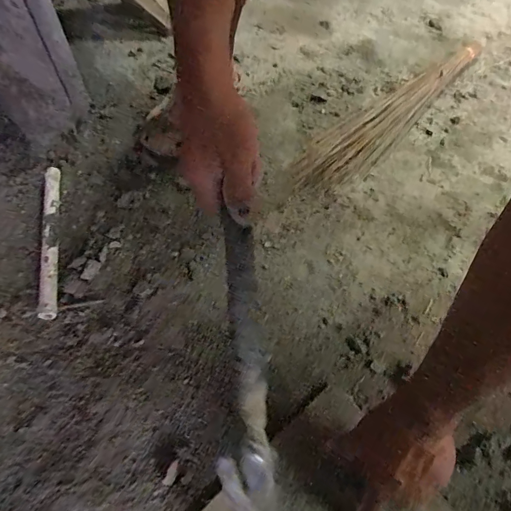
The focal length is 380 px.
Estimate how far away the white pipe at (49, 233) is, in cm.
58.4
